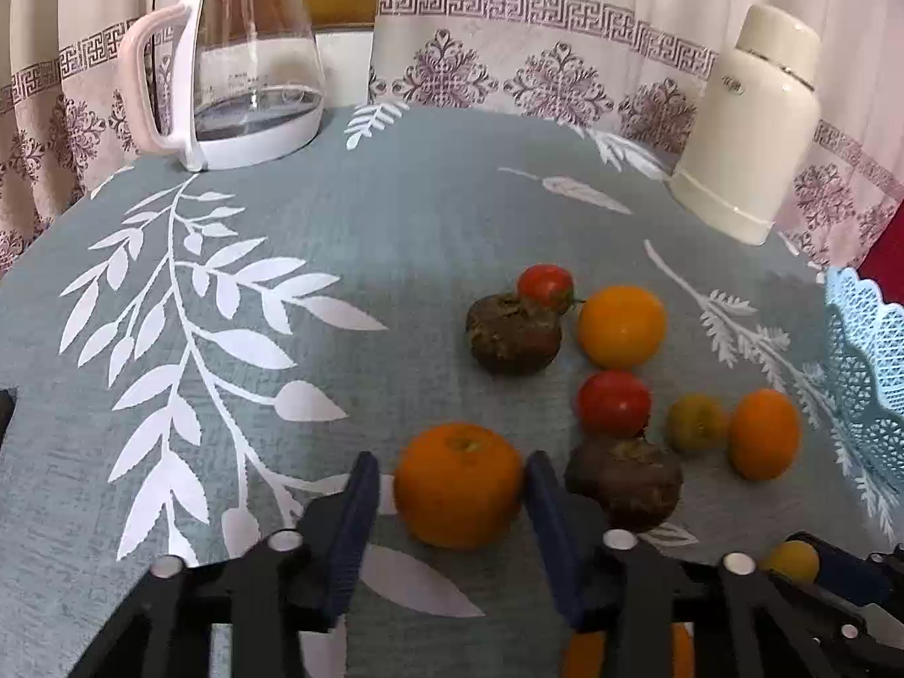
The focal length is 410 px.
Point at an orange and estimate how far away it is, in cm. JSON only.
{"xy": [458, 484], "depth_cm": 10.7}
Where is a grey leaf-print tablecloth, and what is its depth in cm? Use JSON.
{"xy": [318, 243], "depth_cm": 21.9}
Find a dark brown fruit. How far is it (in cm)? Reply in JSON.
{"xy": [623, 482], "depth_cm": 11.4}
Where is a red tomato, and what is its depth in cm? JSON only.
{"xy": [613, 403], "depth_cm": 14.3}
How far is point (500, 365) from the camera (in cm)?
16.6
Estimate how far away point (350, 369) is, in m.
0.164
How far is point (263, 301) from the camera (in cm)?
18.5
